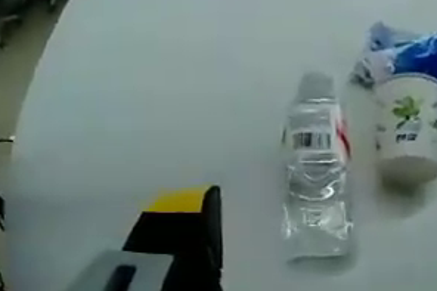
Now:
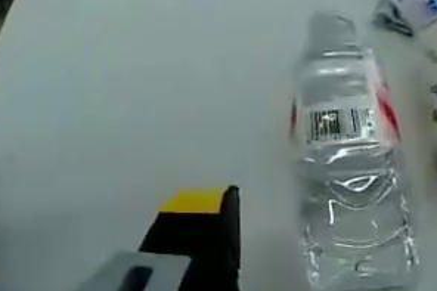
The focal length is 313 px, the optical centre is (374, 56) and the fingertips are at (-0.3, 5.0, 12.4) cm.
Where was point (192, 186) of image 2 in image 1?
[185, 187]
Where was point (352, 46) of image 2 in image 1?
[327, 96]
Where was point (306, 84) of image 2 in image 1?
[293, 117]
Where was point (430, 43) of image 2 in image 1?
[381, 96]
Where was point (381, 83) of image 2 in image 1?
[341, 120]
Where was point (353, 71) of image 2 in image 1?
[323, 110]
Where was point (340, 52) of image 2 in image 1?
[318, 99]
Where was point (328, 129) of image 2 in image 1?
[303, 143]
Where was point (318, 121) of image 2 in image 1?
[297, 139]
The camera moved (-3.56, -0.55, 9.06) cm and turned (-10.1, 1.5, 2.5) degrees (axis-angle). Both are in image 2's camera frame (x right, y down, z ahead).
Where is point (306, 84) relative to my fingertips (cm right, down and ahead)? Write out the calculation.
Match in image 1: (293, 117)
Lens distortion: too large to triangulate
Estimated depth ~ 15.2 cm
Right of the camera = (x - centre x) * depth / focal length = (306 - 374) * 15.2 / 313 = -3.3 cm
Down from the camera = (y - centre y) * depth / focal length = (84 - 56) * 15.2 / 313 = 1.4 cm
Offset = (right, down, depth) - fingertips = (-3.3, 1.4, 15.2) - (-0.3, 5.0, 12.4) = (-3.0, -3.6, 2.8) cm
If I closed now, would that point be between the fingertips? no
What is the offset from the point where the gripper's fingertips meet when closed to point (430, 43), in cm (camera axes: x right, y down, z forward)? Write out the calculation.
Match in image 1: (381, 96)
Lens distortion: small
Corrected for the turn = (381, 96) rotated by (10.1, -1.5, -2.5) degrees = (373, 40)
Parallax in x = 373 - 430 = -57 px
Pixels from centre = 373 - 374 = -1 px
Depth = (focal length * move right - pixels from centre * move ahead) / parallax = (313 * (-3.56) - (-1) * 9.06) / (-57) = (-1114.28 - (-9.06)) / (-57) = -1105.22 / (-57) = 19.4 cm
Right of the camera = (x - centre x) * depth / focal length = (430 - 374) * 19.4 / 313 = 3.5 cm
Down from the camera = (y - centre y) * depth / focal length = (43 - 56) * 19.4 / 313 = -0.8 cm
Offset = (right, down, depth) - fingertips = (3.5, -0.8, 19.4) - (-0.3, 5.0, 12.4) = (3.8, -5.8, 7.0) cm
If I closed now, would that point be between the fingertips? no
